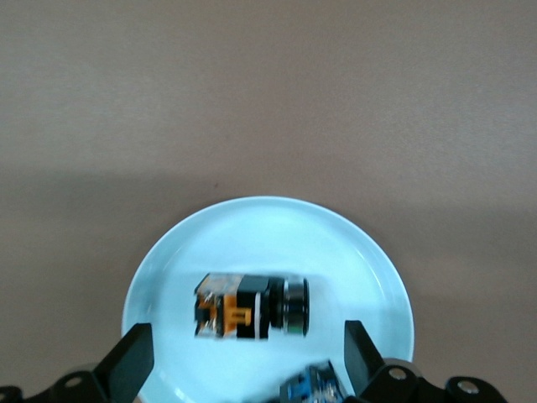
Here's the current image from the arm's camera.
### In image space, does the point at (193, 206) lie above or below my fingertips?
above

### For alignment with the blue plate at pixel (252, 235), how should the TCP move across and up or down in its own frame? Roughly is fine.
2 millimeters to the left; 38 millimeters up

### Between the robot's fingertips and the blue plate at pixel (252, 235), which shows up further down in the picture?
the robot's fingertips

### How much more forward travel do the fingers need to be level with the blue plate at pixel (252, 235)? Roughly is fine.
~54 millimeters

